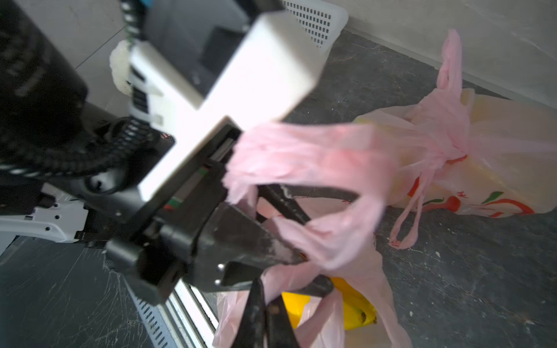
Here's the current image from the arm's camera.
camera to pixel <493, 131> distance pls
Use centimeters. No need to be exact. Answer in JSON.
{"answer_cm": 24}

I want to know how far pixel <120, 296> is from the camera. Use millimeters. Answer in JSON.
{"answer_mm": 440}

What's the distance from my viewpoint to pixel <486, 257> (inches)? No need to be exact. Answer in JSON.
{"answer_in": 13}

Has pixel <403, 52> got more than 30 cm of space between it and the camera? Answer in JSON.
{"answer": true}

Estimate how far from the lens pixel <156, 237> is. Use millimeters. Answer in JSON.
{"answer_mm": 88}

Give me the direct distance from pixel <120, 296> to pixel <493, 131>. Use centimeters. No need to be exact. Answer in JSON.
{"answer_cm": 71}

